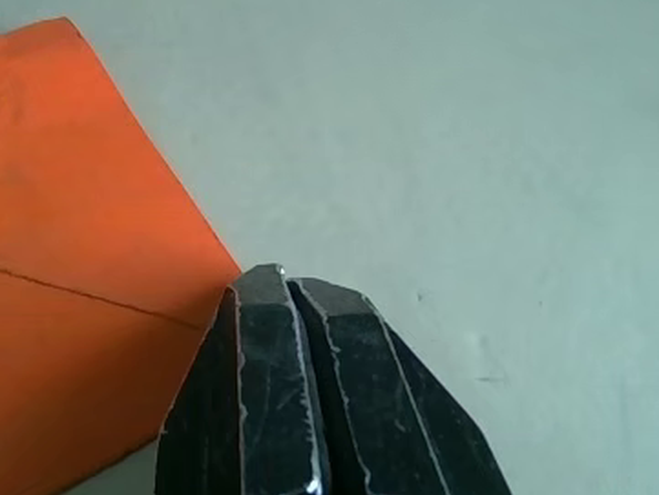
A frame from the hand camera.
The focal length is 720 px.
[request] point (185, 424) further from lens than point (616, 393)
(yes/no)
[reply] No
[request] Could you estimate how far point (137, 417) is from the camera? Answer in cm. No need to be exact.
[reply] 9
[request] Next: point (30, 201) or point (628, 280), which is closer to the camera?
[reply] point (30, 201)
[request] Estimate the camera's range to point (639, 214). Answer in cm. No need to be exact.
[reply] 14
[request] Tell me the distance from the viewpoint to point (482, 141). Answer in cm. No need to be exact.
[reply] 14
